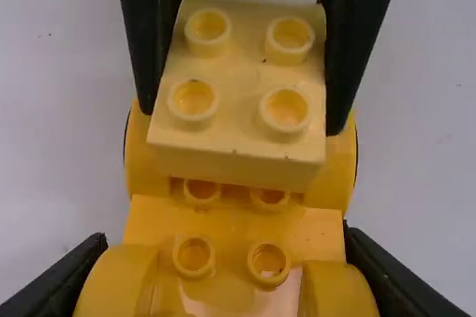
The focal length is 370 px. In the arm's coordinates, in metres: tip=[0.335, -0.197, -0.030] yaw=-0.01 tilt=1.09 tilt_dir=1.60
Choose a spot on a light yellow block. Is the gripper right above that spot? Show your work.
Light yellow block: pixel (238, 119)
Where the gripper would land: (224, 250)
Error right in the image: about 0.006 m
Error up in the image: about 0.014 m
Image right, in the arm's axes = (cos(yaw), sin(yaw)) = (cos(-0.01), sin(-0.01)) = (1.000, -0.010)
Image up, in the arm's axes = (-sin(yaw), cos(yaw)) = (0.010, 1.000)
Move = error right * image right + error up * image up = 0.006 * (1.000, -0.010) + 0.014 * (0.010, 1.000) = (0.006, 0.014) m
Target = tip + move = (0.335, -0.197) + (0.006, 0.014) = (0.341, -0.183) m
Distance to move = sqrt(0.006^2 + 0.014^2) = 0.015 m
Lined up (within 0.02 m)? 0.015 < 0.02, so yes
